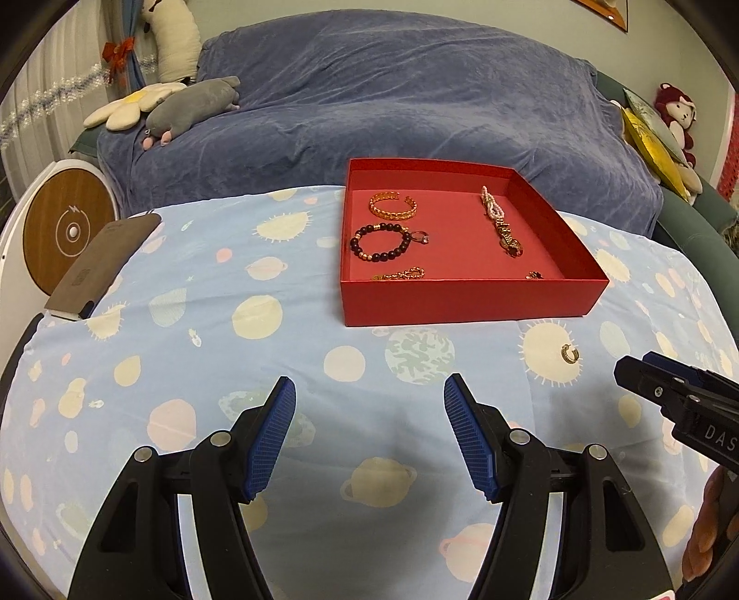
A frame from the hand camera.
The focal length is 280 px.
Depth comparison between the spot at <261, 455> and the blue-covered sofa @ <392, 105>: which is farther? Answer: blue-covered sofa @ <392, 105>
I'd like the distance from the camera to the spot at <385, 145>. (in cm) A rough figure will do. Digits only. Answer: 68
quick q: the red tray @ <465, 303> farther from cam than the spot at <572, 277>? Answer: No
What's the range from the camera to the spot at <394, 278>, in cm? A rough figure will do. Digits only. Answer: 26
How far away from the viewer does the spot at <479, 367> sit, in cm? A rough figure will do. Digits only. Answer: 20
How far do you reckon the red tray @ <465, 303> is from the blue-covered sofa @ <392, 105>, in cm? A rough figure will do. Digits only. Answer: 89
